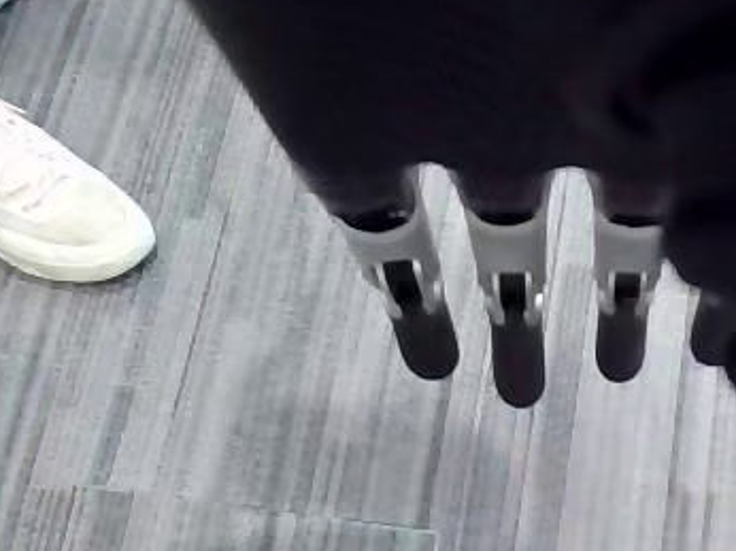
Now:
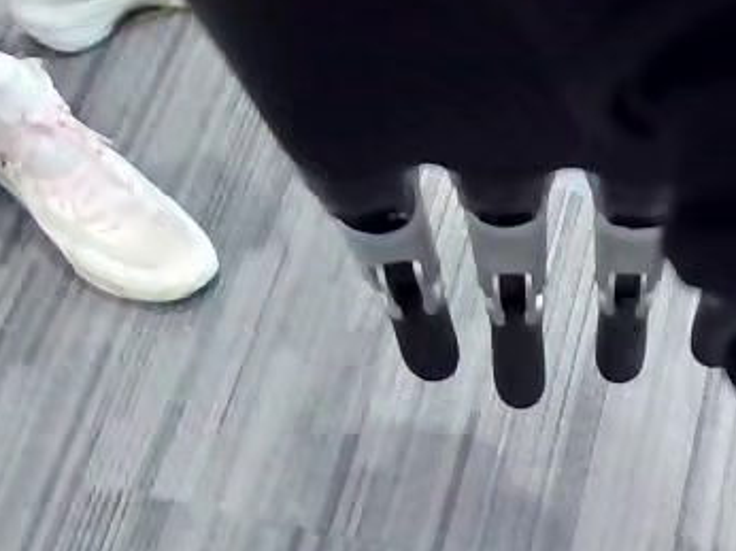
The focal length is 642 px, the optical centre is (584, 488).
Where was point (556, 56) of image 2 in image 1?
on the gripper
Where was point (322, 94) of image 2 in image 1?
on the gripper
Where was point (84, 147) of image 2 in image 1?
out of view
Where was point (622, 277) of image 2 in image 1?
on the gripper
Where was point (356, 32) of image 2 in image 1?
on the gripper
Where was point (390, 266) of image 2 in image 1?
on the gripper
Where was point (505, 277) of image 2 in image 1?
on the gripper
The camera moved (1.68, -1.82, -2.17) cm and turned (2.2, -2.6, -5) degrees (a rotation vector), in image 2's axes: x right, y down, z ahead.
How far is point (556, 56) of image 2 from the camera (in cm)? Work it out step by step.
Match in image 1: it moves with the camera, so can't triangulate
Depth by eye ≈ 5.9 cm
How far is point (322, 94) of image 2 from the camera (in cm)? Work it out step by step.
Match in image 1: it moves with the camera, so can't triangulate
Depth by eye ≈ 7.4 cm
